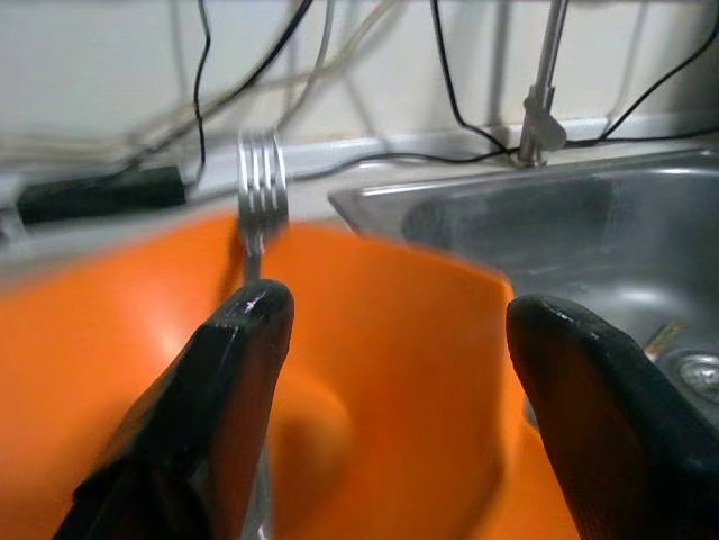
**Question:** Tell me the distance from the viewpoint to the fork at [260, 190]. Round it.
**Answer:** 23 cm.

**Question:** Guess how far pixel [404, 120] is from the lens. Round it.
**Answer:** 55 cm.

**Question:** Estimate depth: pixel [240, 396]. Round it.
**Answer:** 7 cm.

